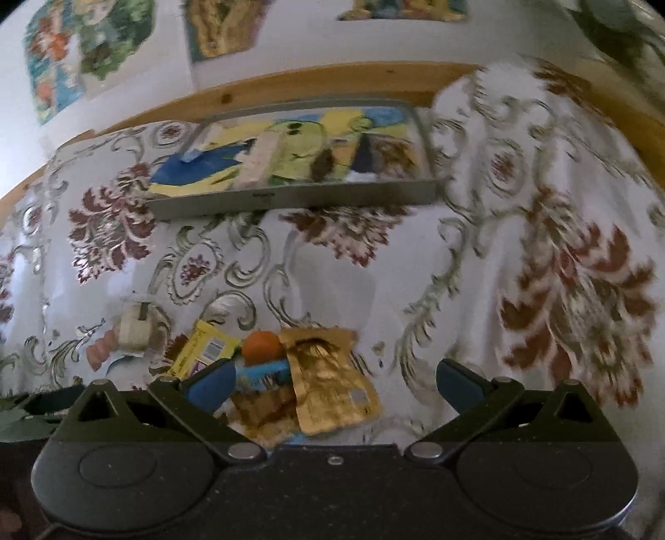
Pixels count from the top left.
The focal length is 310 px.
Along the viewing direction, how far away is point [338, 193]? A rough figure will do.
31 cm
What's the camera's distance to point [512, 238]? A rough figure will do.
24 cm
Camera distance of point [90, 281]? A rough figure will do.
31 cm
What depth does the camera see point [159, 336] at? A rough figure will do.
28 cm
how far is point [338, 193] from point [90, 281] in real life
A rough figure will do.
33 cm
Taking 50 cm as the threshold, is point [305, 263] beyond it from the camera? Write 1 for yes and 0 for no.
0
